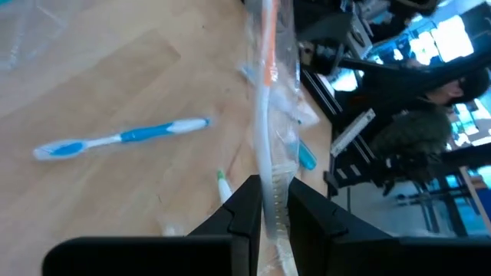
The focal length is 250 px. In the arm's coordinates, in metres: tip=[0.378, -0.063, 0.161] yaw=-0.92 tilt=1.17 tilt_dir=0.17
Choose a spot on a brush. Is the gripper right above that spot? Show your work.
Brush: pixel (268, 115)
Going straight down, the gripper lands at: (270, 183)
Error right in the picture: about -0.012 m
Error up in the picture: about 0.025 m
Picture right, in the arm's axes = (cos(yaw), sin(yaw)) = (cos(-0.92), sin(-0.92)) = (0.606, -0.796)
Picture up, in the arm's axes = (-sin(yaw), cos(yaw)) = (0.796, 0.606)
Move = error right * picture right + error up * picture up = -0.012 * (0.606, -0.796) + 0.025 * (0.796, 0.606) = (0.013, 0.025) m
Goal = tip + move = (0.378, -0.063) + (0.013, 0.025) = (0.391, -0.038) m
Length of the move = sqrt(0.013^2 + 0.025^2) = 0.028 m
Lined up (within 0.02 m)? 0.028 >= 0.02, so no
